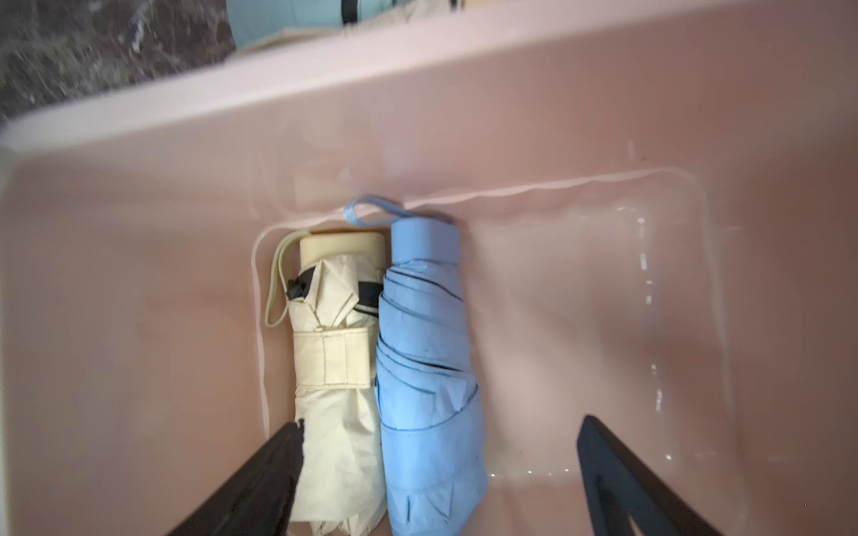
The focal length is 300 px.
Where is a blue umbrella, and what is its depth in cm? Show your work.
Location: (427, 391)
Opposite edges: (377, 370), (469, 357)
Apparent size = sqrt((469 - 377)^2 + (370 - 357)^2) = 93 px
Real size: about 5.1 cm
Distance from the camera = focal length * real size / apparent size = 300 * 5.1 / 93 = 16.5 cm
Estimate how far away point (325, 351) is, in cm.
16.7
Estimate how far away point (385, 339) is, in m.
0.159
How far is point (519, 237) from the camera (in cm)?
20.9
